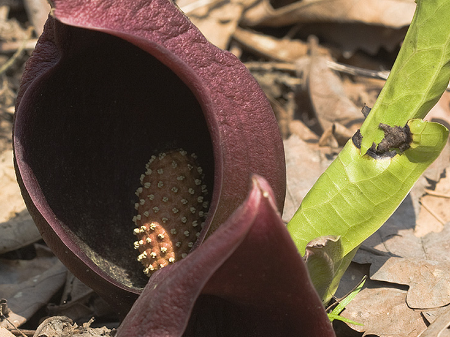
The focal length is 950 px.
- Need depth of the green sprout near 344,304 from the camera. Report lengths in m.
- 0.273 metres
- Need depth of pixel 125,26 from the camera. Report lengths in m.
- 0.222 metres
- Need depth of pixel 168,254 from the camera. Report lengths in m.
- 0.259 metres
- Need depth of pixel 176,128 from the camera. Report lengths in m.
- 0.272 metres
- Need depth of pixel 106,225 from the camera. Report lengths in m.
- 0.276 metres
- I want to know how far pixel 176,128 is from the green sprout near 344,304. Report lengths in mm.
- 70 millimetres
